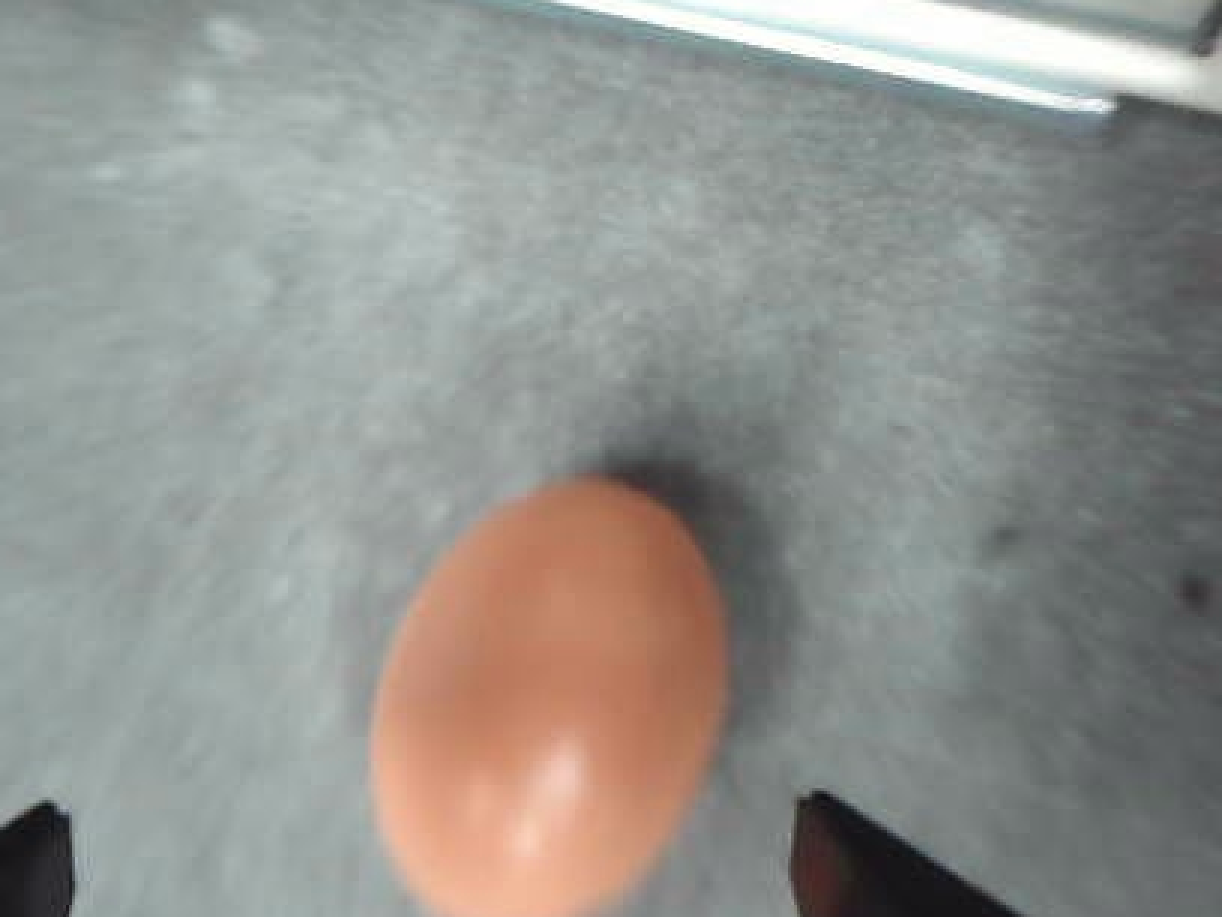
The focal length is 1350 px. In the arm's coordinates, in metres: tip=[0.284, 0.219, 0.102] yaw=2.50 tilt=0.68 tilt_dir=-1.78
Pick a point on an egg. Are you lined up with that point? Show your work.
Egg: pixel (549, 702)
Going straight down, the gripper lands at: (541, 843)
Error right in the image ≈ 0.002 m
Error up in the image ≈ 0.016 m
Image right, in the arm's axes = (cos(yaw), sin(yaw)) = (cos(2.50), sin(2.50)) = (-0.801, 0.598)
Image up, in the arm's axes = (-sin(yaw), cos(yaw)) = (-0.598, -0.801)
Move = error right × image right + error up × image up = 0.002 × (-0.801, 0.598) + 0.016 × (-0.598, -0.801) = (-0.011, -0.012) m
New position = tip + move = (0.284, 0.219) + (-0.011, -0.012) = (0.273, 0.207) m
Length of the move = √((-0.011)² + (-0.012)²) = 0.016 m
Lined up (within 0.02 m)? 0.016 < 0.02, so yes
